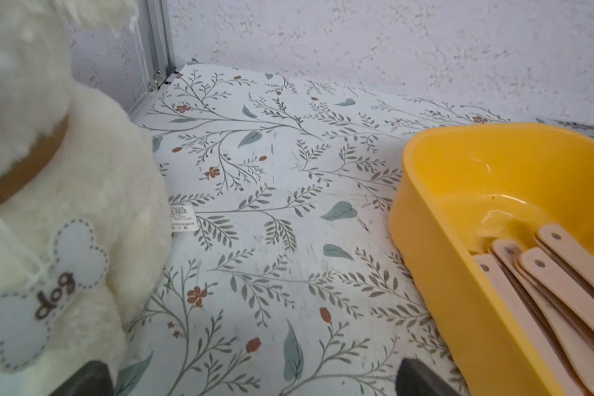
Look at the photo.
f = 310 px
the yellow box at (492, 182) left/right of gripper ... right
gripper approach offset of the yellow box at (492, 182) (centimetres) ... 17.2
